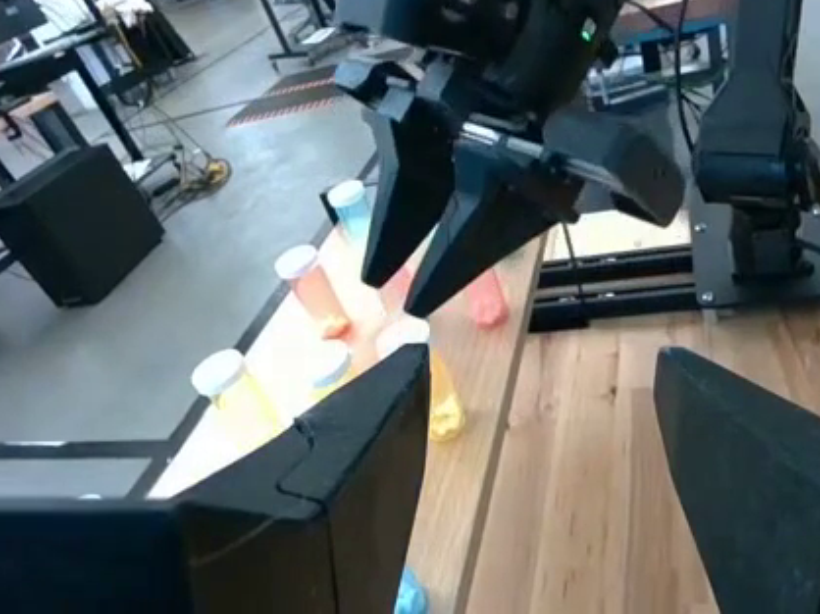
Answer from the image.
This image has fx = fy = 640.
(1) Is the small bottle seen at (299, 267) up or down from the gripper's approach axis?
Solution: down
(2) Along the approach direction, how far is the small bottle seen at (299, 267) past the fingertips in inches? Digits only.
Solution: 10.3
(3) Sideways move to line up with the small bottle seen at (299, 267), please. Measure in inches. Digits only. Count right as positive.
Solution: -5.1
